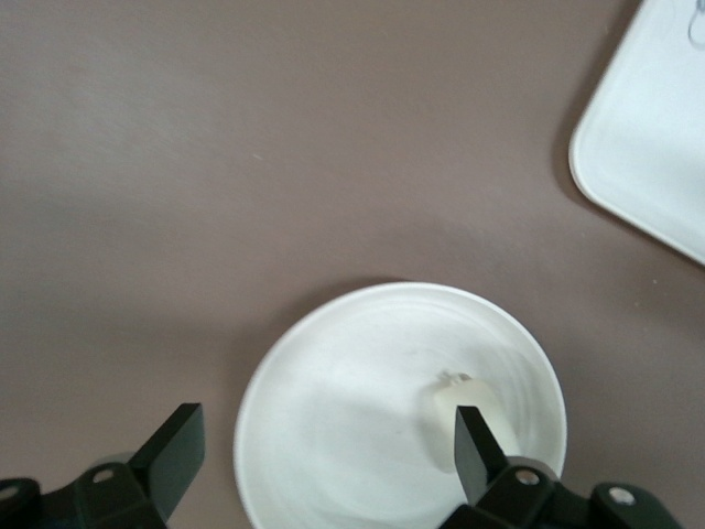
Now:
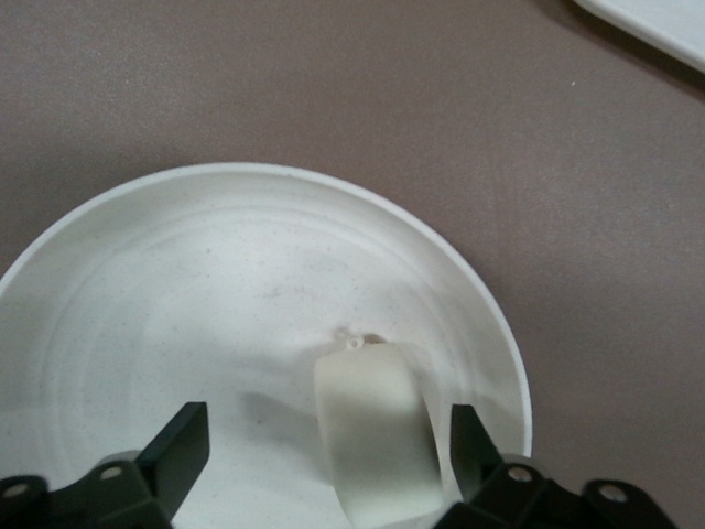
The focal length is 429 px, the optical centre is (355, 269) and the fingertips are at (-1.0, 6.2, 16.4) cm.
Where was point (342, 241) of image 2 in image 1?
[455, 322]
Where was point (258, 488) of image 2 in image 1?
[392, 477]
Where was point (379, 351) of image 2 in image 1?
[471, 386]
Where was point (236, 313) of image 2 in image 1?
[389, 364]
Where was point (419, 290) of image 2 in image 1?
[498, 350]
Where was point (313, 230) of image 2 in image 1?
[439, 315]
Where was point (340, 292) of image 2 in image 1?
[451, 351]
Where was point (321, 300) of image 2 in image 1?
[439, 356]
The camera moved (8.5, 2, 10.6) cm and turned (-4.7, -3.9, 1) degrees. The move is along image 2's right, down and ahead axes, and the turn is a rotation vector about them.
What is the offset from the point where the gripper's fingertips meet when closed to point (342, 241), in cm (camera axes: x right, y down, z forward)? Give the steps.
Match in image 1: (455, 322)
Lens distortion: small
With the camera's turn undone = (455, 322) rotated by (4.7, 3.9, -1) degrees = (486, 285)
Shift in x = 486 - 342 = 144 px
Pixels from centre = 486 - 355 = 131 px
Depth = (focal length · move right - pixels from centre · move ahead) / shift = (429 · 8.5 - 131 · 10.6) / 144 = (3646.5 - 1388.6) / 144 = 2257.9 / 144 = 15.7 cm
Right of the camera = (x - centre x) · depth / focal length = (342 - 355) · 15.7 / 429 = -0.5 cm
Down from the camera = (y - centre y) · depth / focal length = (241 - 269) · 15.7 / 429 = -1.0 cm
From the fingertips = (right, down, depth) - fingertips = (-0.5, -1.0, 15.7) - (-1.0, 6.2, 16.4) = (0.5, -7.2, -0.7) cm
Between the fingers? no
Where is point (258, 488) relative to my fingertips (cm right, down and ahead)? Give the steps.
Match in image 1: (392, 477)
Lens distortion: small
With the camera's turn undone = (392, 477) rotated by (4.7, 3.9, -1) degrees = (423, 436)
Shift in x = 423 - 258 = 165 px
Pixels from centre = 423 - 355 = 68 px
Depth = (focal length · move right - pixels from centre · move ahead) / shift = (429 · 8.5 - 68 · 10.6) / 165 = (3646.5 - 720.8) / 165 = 2925.7 / 165 = 17.7 cm
Right of the camera = (x - centre x) · depth / focal length = (258 - 355) · 17.7 / 429 = -4.0 cm
Down from the camera = (y - centre y) · depth / focal length = (488 - 269) · 17.7 / 429 = 9.0 cm
From the fingertips = (right, down, depth) - fingertips = (-4.0, 9.0, 17.7) - (-1.0, 6.2, 16.4) = (-3.0, 2.8, 1.3) cm
Between the fingers? no
